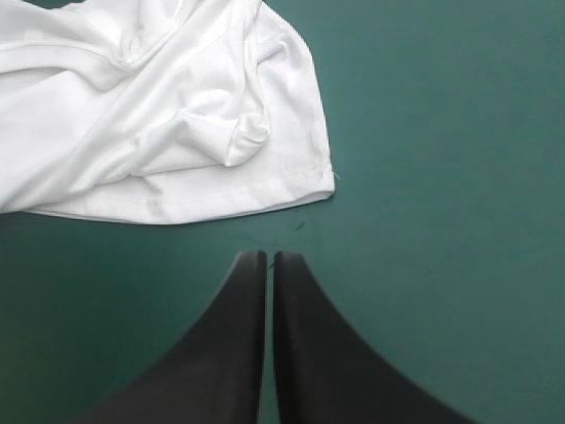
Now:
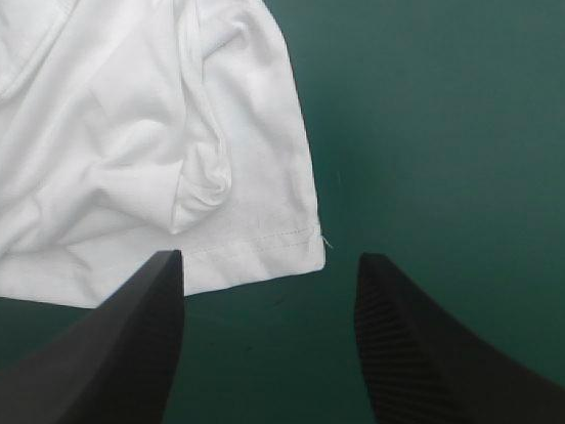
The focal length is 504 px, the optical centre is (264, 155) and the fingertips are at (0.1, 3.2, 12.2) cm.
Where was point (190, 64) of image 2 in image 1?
[250, 62]
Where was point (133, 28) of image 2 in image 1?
[218, 36]
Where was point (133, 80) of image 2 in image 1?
[214, 62]
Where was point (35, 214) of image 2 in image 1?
[131, 149]
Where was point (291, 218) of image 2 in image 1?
[311, 161]
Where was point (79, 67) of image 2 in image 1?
[180, 56]
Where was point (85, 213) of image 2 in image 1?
[168, 146]
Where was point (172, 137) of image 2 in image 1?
[233, 102]
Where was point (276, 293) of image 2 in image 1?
[299, 220]
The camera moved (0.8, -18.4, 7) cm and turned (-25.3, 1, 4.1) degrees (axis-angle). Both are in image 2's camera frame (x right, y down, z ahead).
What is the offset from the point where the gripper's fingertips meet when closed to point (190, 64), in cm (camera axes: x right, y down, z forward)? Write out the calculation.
Match in image 1: (250, 62)
Lens distortion: small
Corrected for the turn = (250, 62) rotated by (25.3, -1, -4.1) degrees = (220, -206)
Shift in y = -206 - 64 = -270 px
Pixels from centre = -206 - 155 = -361 px
Depth = (focal length · move down - pixels from centre · move ahead) / shift = (504 · (-18.4) - (-361) · 7) / (-270) = (-9273.6 - (-2527)) / (-270) = -6746.6 / (-270) = 25.0 cm
Right of the camera = (x - centre x) · depth / focal length = (190 - 264) · 25.0 / 504 = -3.7 cm
Down from the camera = (y - centre y) · depth / focal length = (64 - 155) · 25.0 / 504 = -4.5 cm
Offset = (right, down, depth) - fingertips = (-3.7, -4.5, 25.0) - (0.1, 3.2, 12.2) = (-3.8, -7.7, 12.8) cm
Between the fingers? no
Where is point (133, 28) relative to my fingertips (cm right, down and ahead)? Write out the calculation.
Match in image 1: (218, 36)
Lens distortion: small
Corrected for the turn = (218, 36) rotated by (25.3, -1, -4.1) degrees = (177, -242)
Shift in y = -242 - 28 = -270 px
Pixels from centre = -242 - 155 = -397 px
Depth = (focal length · move down - pixels from centre · move ahead) / shift = (504 · (-18.4) - (-397) · 7) / (-270) = (-9273.6 - (-2779)) / (-270) = -6494.6 / (-270) = 24.1 cm
Right of the camera = (x - centre x) · depth / focal length = (133 - 264) · 24.1 / 504 = -6.3 cm
Down from the camera = (y - centre y) · depth / focal length = (28 - 155) · 24.1 / 504 = -6.1 cm
Offset = (right, down, depth) - fingertips = (-6.3, -6.1, 24.1) - (0.1, 3.2, 12.2) = (-6.4, -9.3, 11.9) cm
Between the fingers? no
